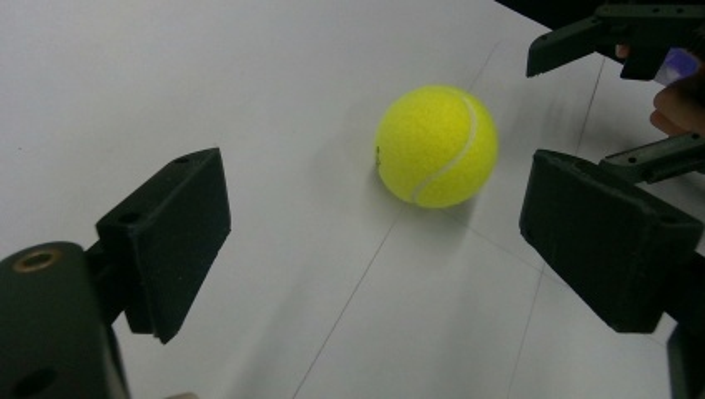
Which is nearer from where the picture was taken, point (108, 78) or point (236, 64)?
point (108, 78)

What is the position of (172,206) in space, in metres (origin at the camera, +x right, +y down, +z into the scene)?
(-0.037, 0.001, 0.074)

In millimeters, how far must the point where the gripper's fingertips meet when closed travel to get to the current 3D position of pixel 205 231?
47

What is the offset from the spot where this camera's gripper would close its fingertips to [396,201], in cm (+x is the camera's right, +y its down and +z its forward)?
(2.2, 0.6, 11.3)

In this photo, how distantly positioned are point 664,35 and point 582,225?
19.5 cm

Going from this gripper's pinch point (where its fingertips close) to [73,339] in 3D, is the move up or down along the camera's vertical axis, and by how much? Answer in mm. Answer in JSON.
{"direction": "down", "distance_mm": 24}

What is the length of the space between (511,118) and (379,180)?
12.9cm

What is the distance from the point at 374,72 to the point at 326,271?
159mm

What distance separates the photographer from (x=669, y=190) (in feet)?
0.905

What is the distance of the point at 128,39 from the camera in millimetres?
236

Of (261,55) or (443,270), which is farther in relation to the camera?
(261,55)

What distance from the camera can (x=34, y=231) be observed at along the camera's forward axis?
169 mm

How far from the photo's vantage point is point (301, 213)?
0.203 meters

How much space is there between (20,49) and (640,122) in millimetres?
459

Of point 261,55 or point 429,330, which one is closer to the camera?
point 429,330

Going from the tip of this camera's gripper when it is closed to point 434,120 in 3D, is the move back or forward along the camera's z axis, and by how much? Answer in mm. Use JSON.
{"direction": "forward", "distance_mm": 64}

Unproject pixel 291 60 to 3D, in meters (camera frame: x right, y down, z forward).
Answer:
(-0.044, -0.100, 0.258)

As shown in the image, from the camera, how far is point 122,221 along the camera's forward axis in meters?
0.068

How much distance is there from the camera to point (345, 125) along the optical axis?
24.0cm

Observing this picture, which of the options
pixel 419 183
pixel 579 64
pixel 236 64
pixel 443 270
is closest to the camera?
pixel 419 183

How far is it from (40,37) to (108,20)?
0.131ft

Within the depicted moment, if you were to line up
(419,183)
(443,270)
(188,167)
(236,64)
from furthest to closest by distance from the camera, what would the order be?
(236,64) → (443,270) → (419,183) → (188,167)

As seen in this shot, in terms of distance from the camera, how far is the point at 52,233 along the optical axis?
6.70 inches

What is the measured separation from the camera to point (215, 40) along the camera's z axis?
0.826 ft

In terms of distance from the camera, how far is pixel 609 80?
32.9cm

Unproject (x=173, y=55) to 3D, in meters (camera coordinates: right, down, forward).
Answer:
(-0.118, -0.096, 0.237)

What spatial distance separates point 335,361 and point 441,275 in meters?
0.075
